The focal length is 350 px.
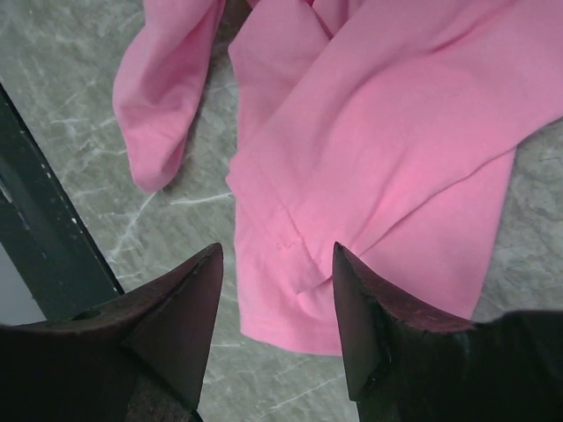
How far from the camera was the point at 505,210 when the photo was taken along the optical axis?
0.654 feet

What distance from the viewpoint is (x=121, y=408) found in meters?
0.067

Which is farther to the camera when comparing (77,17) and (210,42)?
(77,17)

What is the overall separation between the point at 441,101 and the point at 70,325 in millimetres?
203

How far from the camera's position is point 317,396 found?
0.894ft

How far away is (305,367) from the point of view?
0.272 metres

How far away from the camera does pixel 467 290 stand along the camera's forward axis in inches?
7.96

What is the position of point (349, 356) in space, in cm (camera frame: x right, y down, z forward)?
(2.1, 4.4, 10.4)

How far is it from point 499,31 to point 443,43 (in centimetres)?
2.7

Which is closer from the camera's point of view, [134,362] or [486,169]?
[134,362]

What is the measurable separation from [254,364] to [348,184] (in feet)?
0.564

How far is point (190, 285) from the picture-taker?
101 millimetres

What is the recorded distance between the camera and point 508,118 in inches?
7.18

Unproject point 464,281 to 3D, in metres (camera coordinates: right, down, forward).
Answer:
(0.109, 0.042, 0.203)

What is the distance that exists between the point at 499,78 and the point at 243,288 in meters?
0.215

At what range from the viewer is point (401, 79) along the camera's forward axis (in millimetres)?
199

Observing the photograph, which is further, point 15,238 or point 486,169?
point 15,238

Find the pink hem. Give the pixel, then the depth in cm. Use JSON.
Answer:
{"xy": [290, 298], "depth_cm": 26.4}
